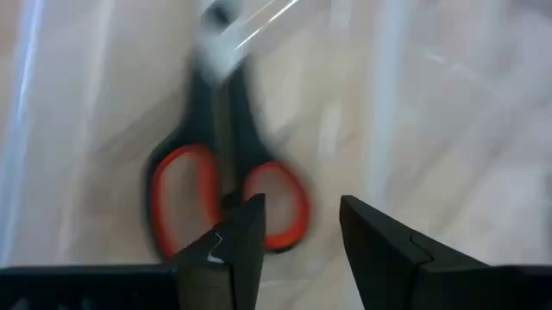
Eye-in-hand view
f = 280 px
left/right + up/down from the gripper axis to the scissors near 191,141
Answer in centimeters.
4.8 centimeters left, 2.1 centimeters up.
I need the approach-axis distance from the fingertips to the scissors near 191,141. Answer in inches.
About 0.8 inches.
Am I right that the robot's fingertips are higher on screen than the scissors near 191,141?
No.
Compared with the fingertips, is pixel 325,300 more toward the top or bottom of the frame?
Bottom.
